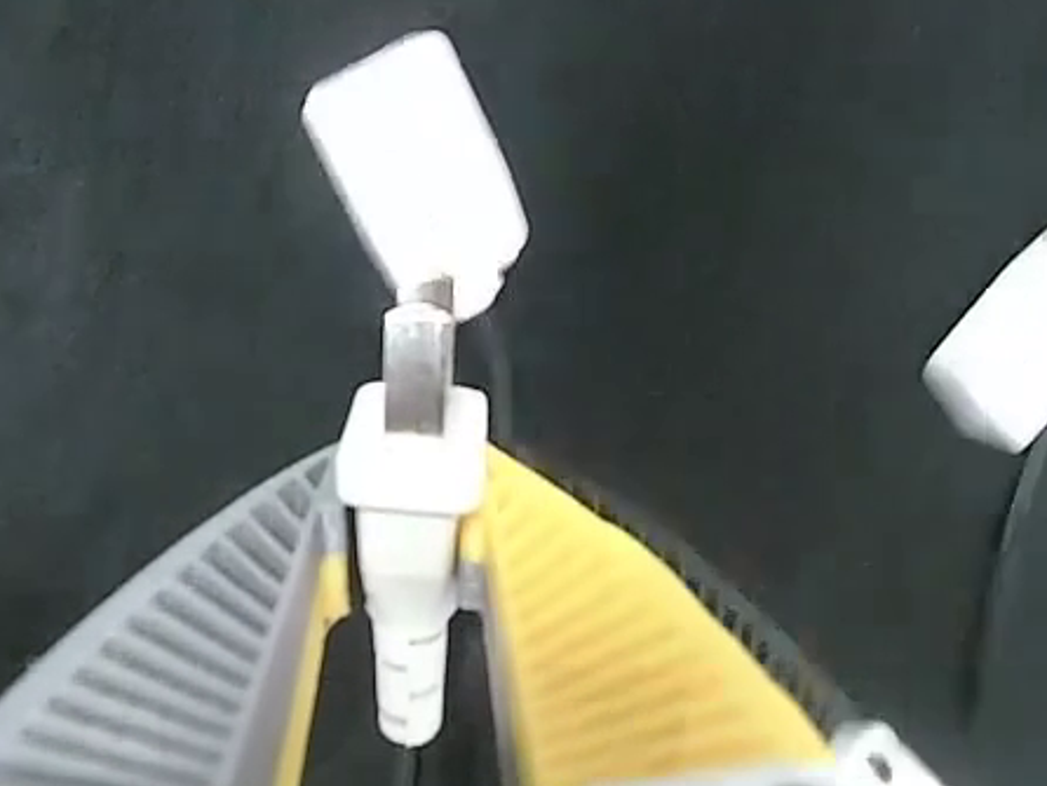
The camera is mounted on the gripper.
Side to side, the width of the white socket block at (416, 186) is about 0.036 metres.
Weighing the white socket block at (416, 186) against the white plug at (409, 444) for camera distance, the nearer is the white plug.
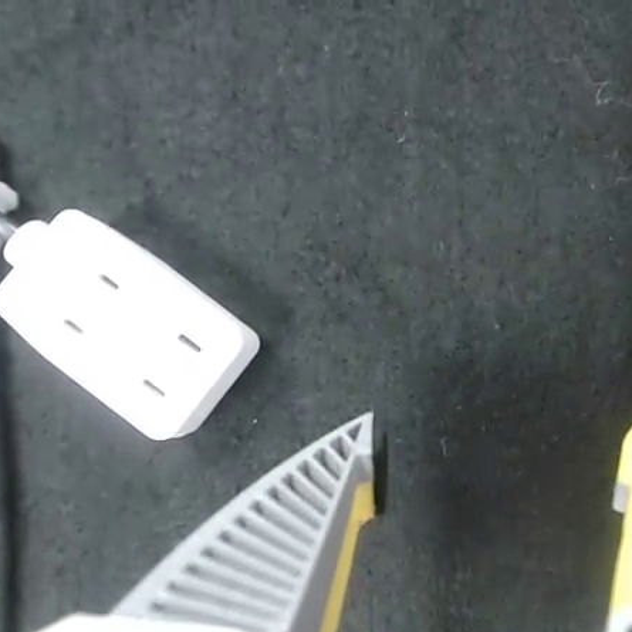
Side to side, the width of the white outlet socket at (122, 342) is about 0.031 metres.
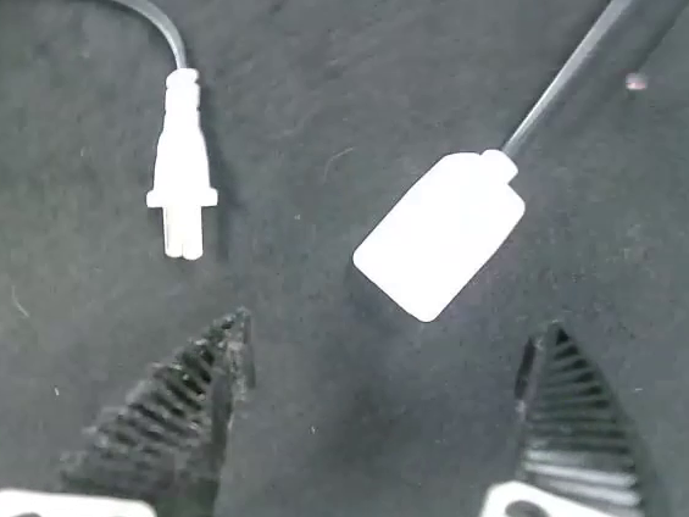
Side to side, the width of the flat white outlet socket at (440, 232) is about 0.034 metres.
